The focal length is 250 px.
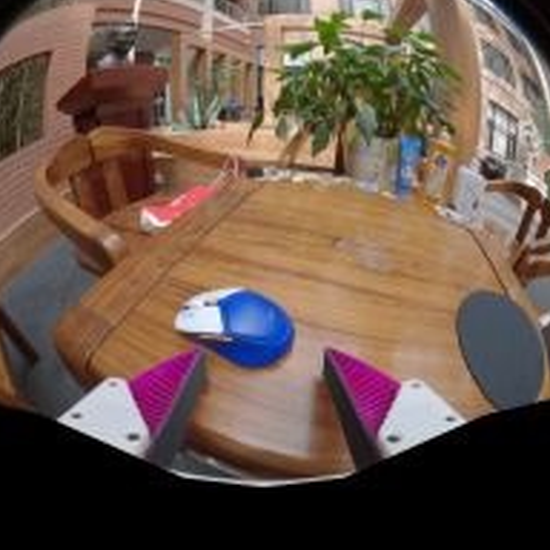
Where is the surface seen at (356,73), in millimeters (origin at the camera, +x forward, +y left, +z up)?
(702, -337, 786)

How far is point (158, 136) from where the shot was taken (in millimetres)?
825

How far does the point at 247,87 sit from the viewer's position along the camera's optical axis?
19.065 feet

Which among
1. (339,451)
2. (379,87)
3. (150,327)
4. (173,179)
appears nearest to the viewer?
(339,451)

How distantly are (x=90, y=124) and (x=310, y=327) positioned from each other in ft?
5.365

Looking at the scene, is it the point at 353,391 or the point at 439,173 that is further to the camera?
the point at 439,173

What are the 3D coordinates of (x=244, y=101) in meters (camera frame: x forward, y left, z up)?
(5.934, 0.820, 4.977)

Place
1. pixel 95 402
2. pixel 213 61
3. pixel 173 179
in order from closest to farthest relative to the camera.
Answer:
pixel 95 402 < pixel 173 179 < pixel 213 61

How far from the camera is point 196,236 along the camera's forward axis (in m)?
0.364

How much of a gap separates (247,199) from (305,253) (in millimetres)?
213

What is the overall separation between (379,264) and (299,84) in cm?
115.1

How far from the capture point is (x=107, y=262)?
399 mm

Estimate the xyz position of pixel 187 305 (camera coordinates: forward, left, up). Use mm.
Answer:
(229, 83, -29)

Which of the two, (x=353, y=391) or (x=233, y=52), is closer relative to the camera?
(x=353, y=391)

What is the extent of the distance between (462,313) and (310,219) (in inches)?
11.61

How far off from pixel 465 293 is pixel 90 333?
0.481m

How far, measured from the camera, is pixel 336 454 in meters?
0.144

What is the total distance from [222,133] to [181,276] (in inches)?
83.41

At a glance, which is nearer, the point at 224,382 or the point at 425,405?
the point at 425,405

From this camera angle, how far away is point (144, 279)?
0.282 metres

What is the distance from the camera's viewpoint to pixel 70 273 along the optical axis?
3.722 feet

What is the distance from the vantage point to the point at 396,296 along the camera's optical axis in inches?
11.06

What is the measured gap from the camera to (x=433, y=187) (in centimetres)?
51.9
